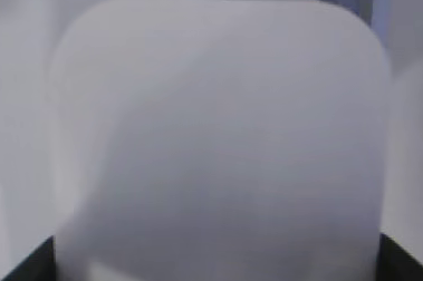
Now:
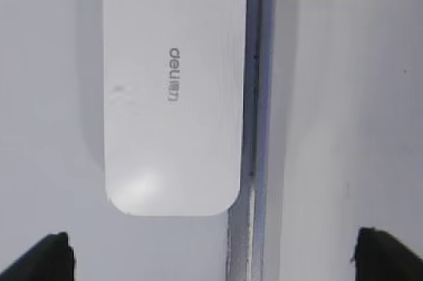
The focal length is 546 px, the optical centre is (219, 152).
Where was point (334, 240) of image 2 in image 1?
out of view
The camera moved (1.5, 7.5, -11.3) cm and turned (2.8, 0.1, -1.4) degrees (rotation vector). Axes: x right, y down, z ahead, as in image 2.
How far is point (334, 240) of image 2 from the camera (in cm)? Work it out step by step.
Match in image 1: out of view, so can't triangulate
Estimated depth ≈ 29.8 cm
